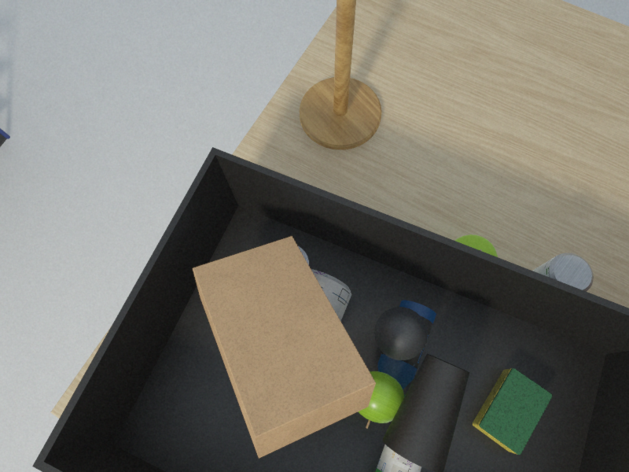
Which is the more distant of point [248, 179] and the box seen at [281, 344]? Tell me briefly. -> I think point [248, 179].
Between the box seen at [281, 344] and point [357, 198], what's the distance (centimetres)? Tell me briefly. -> 33.3 centimetres
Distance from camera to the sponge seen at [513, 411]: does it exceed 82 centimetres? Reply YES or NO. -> NO
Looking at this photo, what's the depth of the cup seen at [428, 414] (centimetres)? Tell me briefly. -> About 51.2 centimetres.
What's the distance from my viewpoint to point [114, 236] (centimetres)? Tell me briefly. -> Depth: 164.7 centimetres.
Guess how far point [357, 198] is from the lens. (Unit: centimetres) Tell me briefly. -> Looks like 74.8 centimetres.
